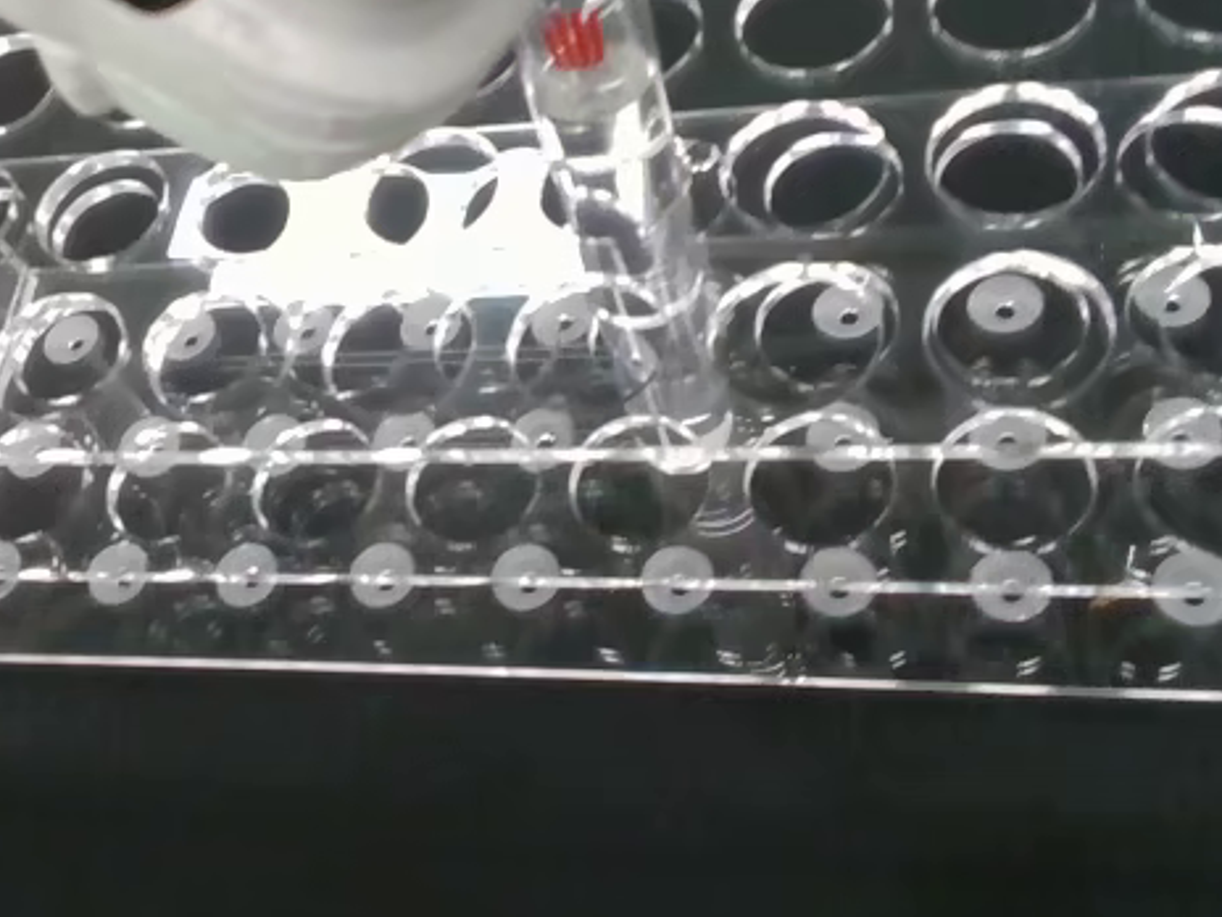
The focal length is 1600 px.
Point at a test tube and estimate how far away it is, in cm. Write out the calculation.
Pixel: (591, 69)
Edges: (555, 168), (675, 138)
Span in pixels = √((675 - 555)² + (168 - 138)²) = 124 px
True span ≈ 1.5 cm
Depth = focal length · true span / span in pixels = 1600 · 1.5 / 124 = 19.4 cm
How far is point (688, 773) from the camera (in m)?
0.230
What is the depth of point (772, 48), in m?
0.215
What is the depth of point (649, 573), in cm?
23.9
